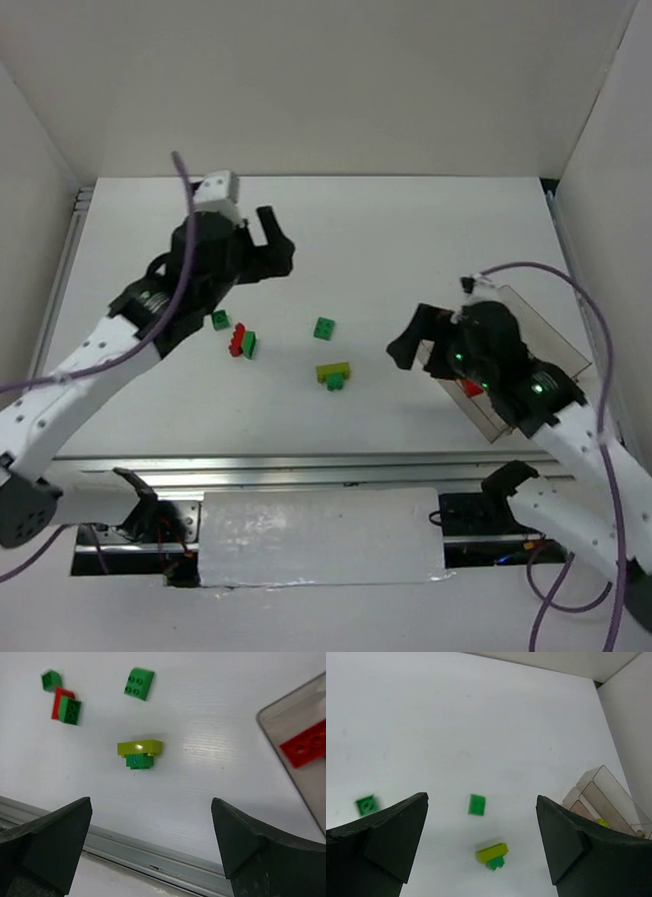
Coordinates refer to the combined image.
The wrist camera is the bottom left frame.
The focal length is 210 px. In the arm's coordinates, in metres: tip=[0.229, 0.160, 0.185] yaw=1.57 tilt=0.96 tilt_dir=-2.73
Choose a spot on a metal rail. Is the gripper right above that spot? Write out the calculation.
Metal rail: at (144, 844)
Where the gripper would land: (215, 788)
Gap right in the image ≈ -0.123 m
Gap up in the image ≈ -0.102 m
Image right, in the arm's axes = (cos(yaw), sin(yaw)) = (cos(1.57), sin(1.57)) = (0.001, 1.000)
Image up, in the arm's axes = (-sin(yaw), cos(yaw)) = (-1.000, 0.001)
Move = gap right × image right + gap up × image up = -0.123 × (0.001, 1.000) + (-0.102) × (-1.000, 0.001) = (0.102, -0.123) m
New position = tip + move = (0.229, 0.160) + (0.102, -0.123) = (0.331, 0.037) m
Distance to move = √(0.102² + (-0.123)²) = 0.160 m
Lined up (within 0.02 m)? 0.160 ≥ 0.02, so no
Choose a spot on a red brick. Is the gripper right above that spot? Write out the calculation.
Red brick: at (304, 745)
Where the gripper would land: (215, 788)
Gap right in the image ≈ 0.101 m
Gap up in the image ≈ 0.051 m
Image right, in the arm's axes = (cos(yaw), sin(yaw)) = (cos(1.57), sin(1.57)) = (0.001, 1.000)
Image up, in the arm's axes = (-sin(yaw), cos(yaw)) = (-1.000, 0.001)
Move = gap right × image right + gap up × image up = 0.101 × (0.001, 1.000) + 0.051 × (-1.000, 0.001) = (-0.051, 0.101) m
New position = tip + move = (0.229, 0.160) + (-0.051, 0.101) = (0.178, 0.261) m
Distance to move = √((-0.051)² + 0.101²) = 0.113 m
Lined up (within 0.02 m)? 0.113 ≥ 0.02, so no
